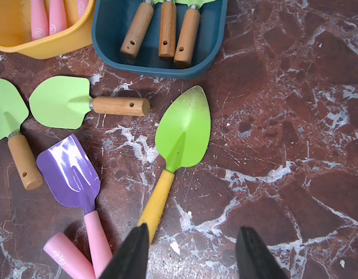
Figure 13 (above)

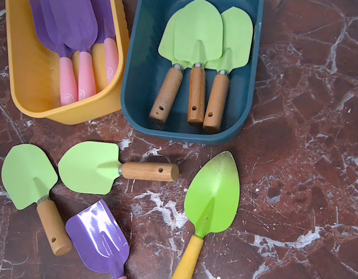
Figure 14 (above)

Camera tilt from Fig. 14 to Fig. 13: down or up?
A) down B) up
A
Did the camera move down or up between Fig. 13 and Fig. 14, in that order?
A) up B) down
A
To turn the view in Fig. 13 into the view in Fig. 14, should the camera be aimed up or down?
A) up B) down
A
